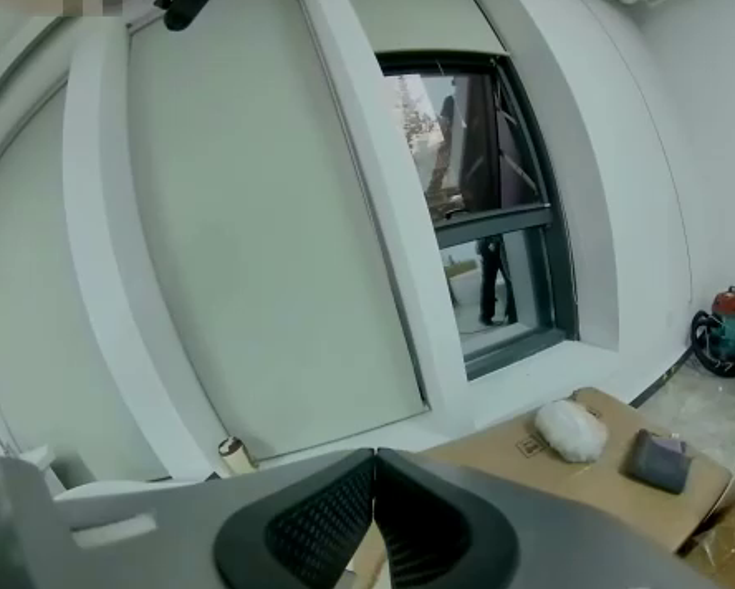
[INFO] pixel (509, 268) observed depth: 1.408 meters
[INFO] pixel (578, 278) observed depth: 0.944 meters
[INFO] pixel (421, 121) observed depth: 1.288 meters
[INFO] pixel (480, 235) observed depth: 0.969 meters
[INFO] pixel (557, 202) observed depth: 0.942 meters
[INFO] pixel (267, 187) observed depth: 0.770 meters
